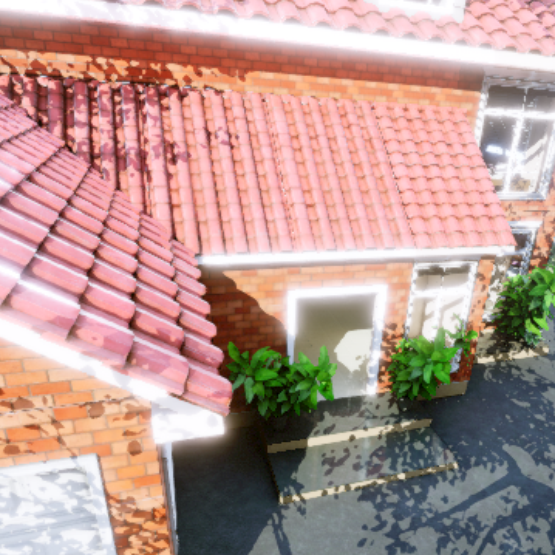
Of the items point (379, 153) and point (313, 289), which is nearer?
point (313, 289)

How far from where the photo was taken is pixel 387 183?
27.9 feet

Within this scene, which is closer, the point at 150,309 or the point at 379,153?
the point at 150,309

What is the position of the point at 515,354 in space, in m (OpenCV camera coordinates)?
(5.76, 1.86, 11.11)

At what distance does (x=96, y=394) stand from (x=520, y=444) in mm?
7488

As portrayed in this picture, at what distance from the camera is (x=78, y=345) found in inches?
130

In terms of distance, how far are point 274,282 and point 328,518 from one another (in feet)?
12.1

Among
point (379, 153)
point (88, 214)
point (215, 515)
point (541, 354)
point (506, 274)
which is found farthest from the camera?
point (506, 274)

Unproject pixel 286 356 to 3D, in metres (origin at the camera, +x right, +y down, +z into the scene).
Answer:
(0.19, 1.38, 8.46)

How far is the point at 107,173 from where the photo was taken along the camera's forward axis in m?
7.71

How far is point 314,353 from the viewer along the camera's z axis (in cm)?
1072

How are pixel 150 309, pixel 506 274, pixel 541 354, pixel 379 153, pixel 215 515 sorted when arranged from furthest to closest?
pixel 506 274 → pixel 541 354 → pixel 379 153 → pixel 215 515 → pixel 150 309

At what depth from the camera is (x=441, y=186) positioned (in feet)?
28.5

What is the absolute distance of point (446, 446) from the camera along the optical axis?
26.0 ft

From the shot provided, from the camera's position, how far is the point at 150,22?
7926 millimetres

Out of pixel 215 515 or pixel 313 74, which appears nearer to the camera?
pixel 215 515

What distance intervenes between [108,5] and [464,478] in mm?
8689

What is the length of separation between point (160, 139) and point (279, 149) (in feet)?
6.01

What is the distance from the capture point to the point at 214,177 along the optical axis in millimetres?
8075

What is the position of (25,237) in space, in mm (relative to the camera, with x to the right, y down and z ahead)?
(-1879, -266, 4198)

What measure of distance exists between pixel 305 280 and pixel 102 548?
4.83m

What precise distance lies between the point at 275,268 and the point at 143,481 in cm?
438

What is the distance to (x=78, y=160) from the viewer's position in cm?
760
